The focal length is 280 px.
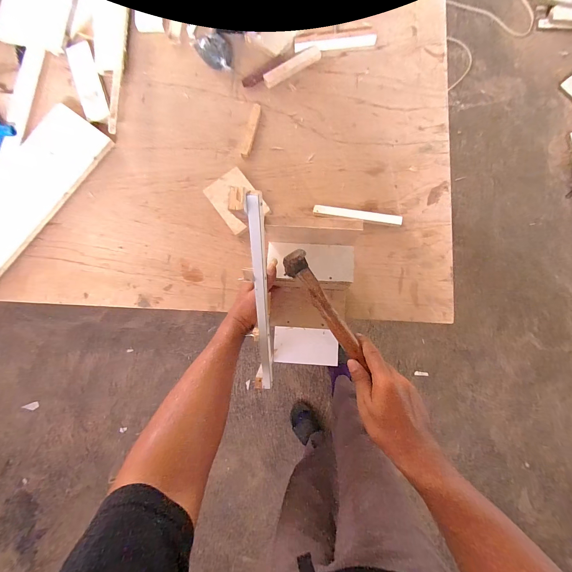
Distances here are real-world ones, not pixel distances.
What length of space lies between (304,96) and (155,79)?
0.34 meters

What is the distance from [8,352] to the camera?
3.980 ft

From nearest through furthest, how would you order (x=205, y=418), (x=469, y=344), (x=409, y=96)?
(x=205, y=418), (x=409, y=96), (x=469, y=344)

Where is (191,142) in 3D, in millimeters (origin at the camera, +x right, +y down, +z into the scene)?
(-210, -321, 624)

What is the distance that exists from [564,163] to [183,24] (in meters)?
1.54

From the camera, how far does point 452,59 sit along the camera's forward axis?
4.197 ft

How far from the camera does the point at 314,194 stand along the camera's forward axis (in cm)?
59.4

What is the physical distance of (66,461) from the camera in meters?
1.18

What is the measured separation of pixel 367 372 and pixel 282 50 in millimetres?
700

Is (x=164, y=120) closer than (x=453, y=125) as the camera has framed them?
Yes

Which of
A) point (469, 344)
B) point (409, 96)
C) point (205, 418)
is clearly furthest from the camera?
point (469, 344)

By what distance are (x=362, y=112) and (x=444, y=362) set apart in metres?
1.06

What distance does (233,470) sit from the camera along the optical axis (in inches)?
46.56

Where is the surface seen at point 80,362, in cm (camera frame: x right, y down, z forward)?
(-89.0, 33.2, 121.1)

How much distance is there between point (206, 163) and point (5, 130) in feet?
1.42

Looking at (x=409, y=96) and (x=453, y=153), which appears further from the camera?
(x=453, y=153)

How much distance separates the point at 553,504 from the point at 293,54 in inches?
68.40

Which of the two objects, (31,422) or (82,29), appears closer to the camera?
(82,29)

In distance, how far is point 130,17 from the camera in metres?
0.64

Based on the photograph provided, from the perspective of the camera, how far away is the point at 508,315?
1.19 m

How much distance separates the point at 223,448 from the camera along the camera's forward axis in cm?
119.5

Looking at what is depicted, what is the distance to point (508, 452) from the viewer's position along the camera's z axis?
3.664 feet

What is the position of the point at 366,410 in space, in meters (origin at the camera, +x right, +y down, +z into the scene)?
(0.107, 0.165, 0.370)
